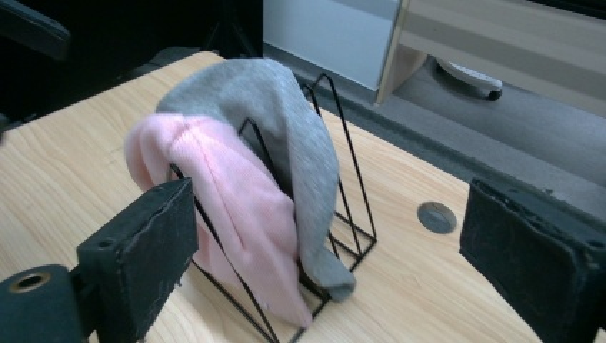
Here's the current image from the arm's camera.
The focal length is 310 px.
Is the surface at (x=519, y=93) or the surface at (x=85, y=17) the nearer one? The surface at (x=85, y=17).
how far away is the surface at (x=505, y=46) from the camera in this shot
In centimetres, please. 110.6 centimetres.
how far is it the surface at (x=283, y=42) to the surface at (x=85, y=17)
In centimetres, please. 90.9 centimetres.
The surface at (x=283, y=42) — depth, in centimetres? 171.2 centimetres.
